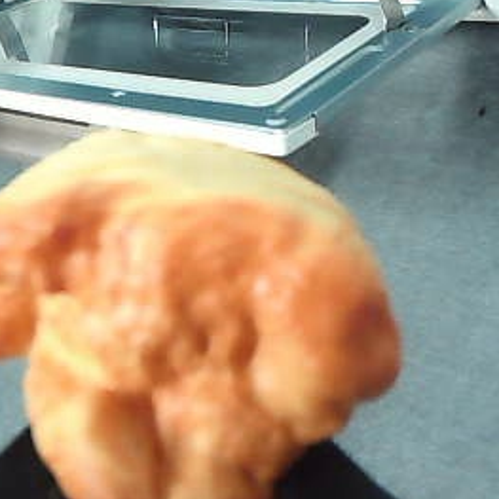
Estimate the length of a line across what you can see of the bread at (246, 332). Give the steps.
Real size ≈ 3.9 cm
Edges: (37, 446), (377, 262)
Size in pixels = √((377 - 37)² + (446 - 262)²) = 387 px
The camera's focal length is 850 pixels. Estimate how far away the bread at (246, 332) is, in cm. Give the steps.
Depth = focal length · real size / size in pixels = 850 · 3.9 / 387 = 8.6 cm
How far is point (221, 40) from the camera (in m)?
0.452
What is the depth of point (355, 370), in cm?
8.1
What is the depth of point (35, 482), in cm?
8.7
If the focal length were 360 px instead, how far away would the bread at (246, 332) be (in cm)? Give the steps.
Depth = focal length · real size / size in pixels = 360 · 3.9 / 387 = 3.6 cm
